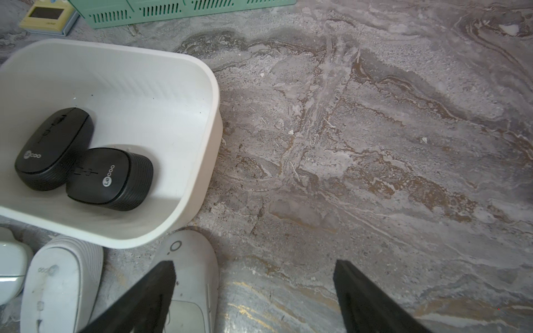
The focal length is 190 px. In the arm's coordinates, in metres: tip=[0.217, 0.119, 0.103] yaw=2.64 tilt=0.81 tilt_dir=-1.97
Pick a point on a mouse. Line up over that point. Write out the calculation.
Mouse: at (56, 144)
Going straight down, the gripper lands at: (267, 253)
Gap right in the picture ~ -0.231 m
Gap up in the picture ~ 0.104 m
Picture right, in the arm's axes = (cos(yaw), sin(yaw)) = (cos(2.64), sin(2.64)) = (-0.877, 0.481)
Picture up, in the arm's axes = (-sin(yaw), cos(yaw)) = (-0.481, -0.877)
Move = gap right * picture right + gap up * picture up = -0.231 * (-0.877, 0.481) + 0.104 * (-0.481, -0.877) = (0.153, -0.202) m
Target = tip + move = (0.217, 0.119) + (0.153, -0.202) = (0.370, -0.083) m
Distance to move = sqrt(0.153**2 + (-0.202)**2) = 0.253 m
Already lined up (within 0.02 m)? 0.253 >= 0.02, so no
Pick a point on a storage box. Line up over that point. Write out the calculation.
Storage box: at (147, 94)
Going straight down, the gripper lands at: (267, 253)
Gap right in the picture ~ -0.154 m
Gap up in the picture ~ 0.179 m
Picture right, in the arm's axes = (cos(yaw), sin(yaw)) = (cos(2.64), sin(2.64)) = (-0.877, 0.481)
Picture up, in the arm's axes = (-sin(yaw), cos(yaw)) = (-0.481, -0.877)
Move = gap right * picture right + gap up * picture up = -0.154 * (-0.877, 0.481) + 0.179 * (-0.481, -0.877) = (0.049, -0.231) m
Target = tip + move = (0.217, 0.119) + (0.049, -0.231) = (0.266, -0.112) m
Distance to move = sqrt(0.049**2 + (-0.231)**2) = 0.236 m
Already lined up (within 0.02 m)? 0.236 >= 0.02, so no
